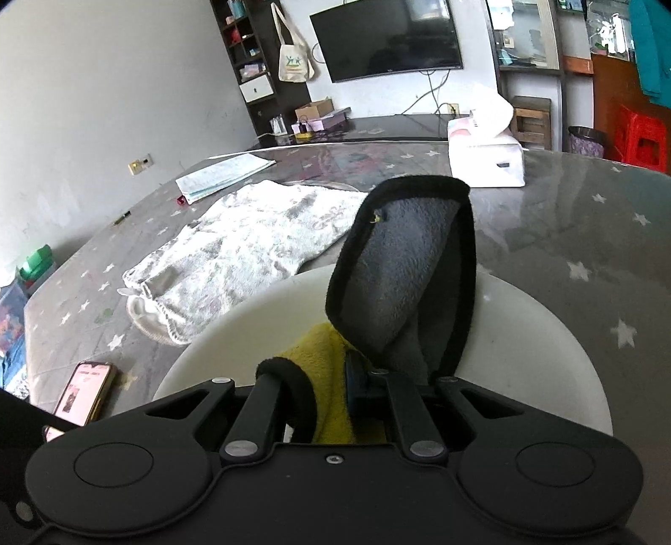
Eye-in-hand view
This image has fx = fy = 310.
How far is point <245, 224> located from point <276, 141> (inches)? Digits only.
89.2

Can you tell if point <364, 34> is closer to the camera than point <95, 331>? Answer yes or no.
no

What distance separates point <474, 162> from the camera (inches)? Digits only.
12.1

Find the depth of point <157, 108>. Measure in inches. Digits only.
68.3

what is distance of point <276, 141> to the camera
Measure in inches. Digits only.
94.4

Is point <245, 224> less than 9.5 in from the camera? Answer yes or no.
no

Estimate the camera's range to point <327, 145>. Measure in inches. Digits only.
23.4

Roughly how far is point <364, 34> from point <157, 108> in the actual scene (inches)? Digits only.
60.7

